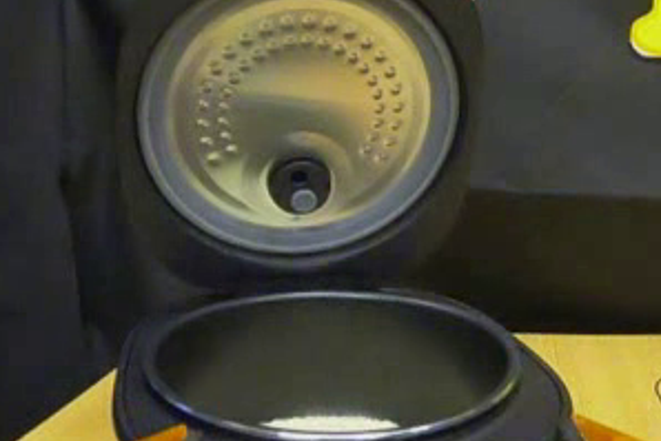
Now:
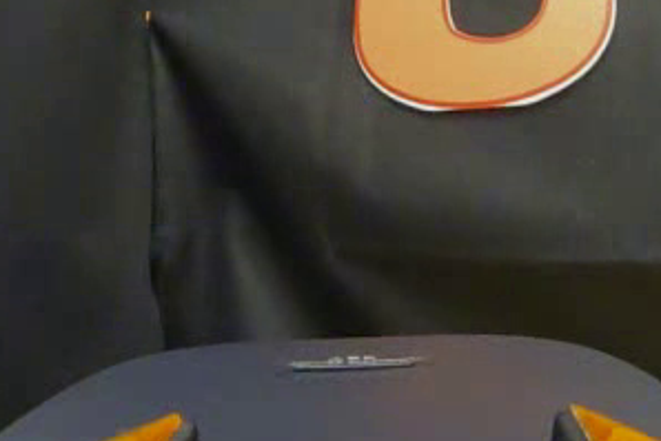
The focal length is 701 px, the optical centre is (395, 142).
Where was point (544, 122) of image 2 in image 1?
hidden
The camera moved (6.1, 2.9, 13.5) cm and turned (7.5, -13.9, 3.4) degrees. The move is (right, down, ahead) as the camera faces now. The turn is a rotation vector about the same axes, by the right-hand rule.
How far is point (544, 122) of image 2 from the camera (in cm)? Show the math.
Same point in image 1: hidden, so can't triangulate
Depth ≈ 61.2 cm
